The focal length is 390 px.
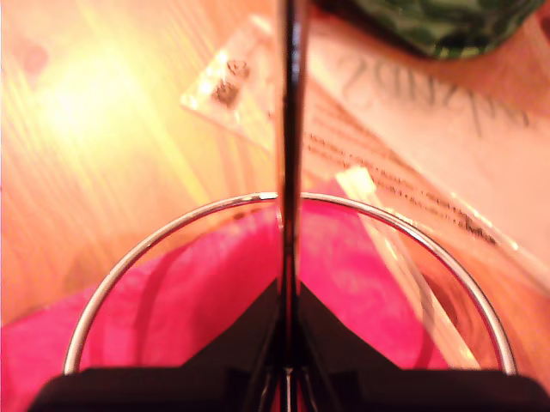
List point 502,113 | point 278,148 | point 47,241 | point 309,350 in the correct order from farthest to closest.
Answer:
point 502,113 > point 278,148 > point 47,241 > point 309,350

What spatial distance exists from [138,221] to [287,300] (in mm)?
89

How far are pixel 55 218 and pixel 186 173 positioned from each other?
5.8 centimetres

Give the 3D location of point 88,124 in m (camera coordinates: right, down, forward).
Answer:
(-0.092, -0.040, 0.186)

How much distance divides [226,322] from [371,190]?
0.09 m

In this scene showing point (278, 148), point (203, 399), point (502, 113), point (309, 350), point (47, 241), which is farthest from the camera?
point (502, 113)

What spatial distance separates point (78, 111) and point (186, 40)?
67 mm

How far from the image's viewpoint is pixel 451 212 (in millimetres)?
186

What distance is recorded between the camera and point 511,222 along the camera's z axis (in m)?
0.19

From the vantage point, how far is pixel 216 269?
16.6 cm

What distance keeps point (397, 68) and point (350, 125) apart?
4.8 cm

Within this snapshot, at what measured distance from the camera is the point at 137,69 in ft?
0.66

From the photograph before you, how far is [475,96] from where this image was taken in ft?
0.70

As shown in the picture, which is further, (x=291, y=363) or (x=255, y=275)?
(x=255, y=275)

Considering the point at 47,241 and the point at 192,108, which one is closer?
the point at 47,241

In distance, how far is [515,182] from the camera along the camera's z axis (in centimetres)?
19.6

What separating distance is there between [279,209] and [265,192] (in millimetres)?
11

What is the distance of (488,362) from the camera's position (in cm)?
16.3

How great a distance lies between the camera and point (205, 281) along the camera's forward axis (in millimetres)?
164

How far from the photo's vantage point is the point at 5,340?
5.85 inches

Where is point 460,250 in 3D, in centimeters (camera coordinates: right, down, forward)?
(8.3, 1.9, 18.0)

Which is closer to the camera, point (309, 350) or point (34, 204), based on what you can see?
point (309, 350)

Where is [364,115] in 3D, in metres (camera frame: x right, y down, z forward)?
(0.044, -0.048, 0.202)
